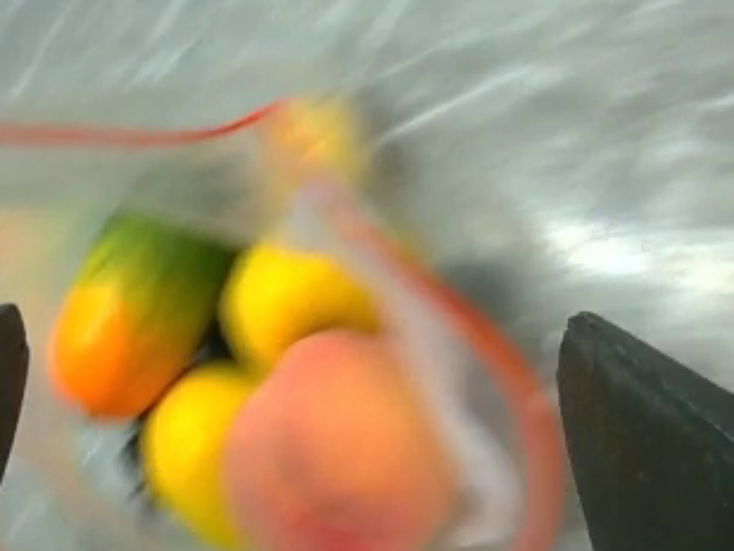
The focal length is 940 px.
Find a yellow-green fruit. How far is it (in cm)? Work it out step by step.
Location: (191, 421)
Edges: (190, 530), (201, 367)
Apparent span = √((201 − 190)² + (530 − 367)²) = 163 px
Physical span ≈ 6.1 cm
Distance from the camera = focal length × physical span ÷ apparent span = 940 × 6.1 ÷ 163 = 35.2 cm
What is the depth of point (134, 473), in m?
0.463
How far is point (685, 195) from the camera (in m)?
0.333
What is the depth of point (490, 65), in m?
0.393
